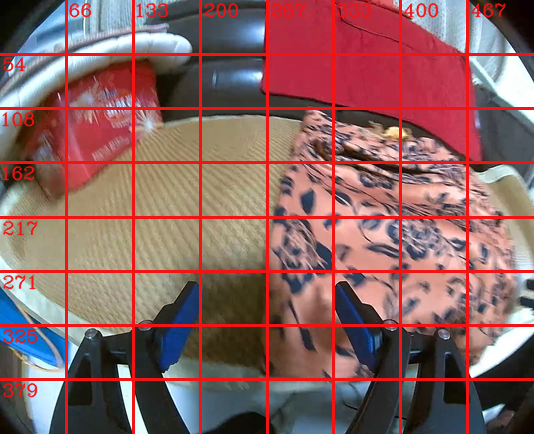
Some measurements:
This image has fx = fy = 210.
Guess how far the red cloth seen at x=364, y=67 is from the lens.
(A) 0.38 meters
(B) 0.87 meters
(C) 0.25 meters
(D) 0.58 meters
A

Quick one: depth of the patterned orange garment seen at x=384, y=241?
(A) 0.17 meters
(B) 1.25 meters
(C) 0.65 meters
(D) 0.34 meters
A

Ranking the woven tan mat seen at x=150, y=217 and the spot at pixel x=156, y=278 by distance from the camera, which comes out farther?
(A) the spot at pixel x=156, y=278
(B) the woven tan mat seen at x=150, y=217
B

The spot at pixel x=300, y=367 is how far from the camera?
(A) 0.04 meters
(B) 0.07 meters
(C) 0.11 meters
C

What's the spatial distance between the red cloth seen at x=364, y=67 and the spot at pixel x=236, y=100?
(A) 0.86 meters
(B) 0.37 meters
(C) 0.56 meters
B

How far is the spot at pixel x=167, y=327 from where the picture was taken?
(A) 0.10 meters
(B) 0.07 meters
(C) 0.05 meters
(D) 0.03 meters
B

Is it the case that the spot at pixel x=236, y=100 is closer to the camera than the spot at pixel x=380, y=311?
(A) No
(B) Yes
A

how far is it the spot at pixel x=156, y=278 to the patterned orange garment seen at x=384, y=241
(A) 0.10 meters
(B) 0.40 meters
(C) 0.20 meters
C

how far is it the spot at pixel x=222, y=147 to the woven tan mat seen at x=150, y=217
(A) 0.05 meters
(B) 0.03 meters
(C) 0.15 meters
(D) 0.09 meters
C

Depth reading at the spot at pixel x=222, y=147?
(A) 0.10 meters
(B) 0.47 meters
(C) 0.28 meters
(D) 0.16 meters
C

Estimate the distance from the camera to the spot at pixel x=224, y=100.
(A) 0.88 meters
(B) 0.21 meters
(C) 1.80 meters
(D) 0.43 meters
D

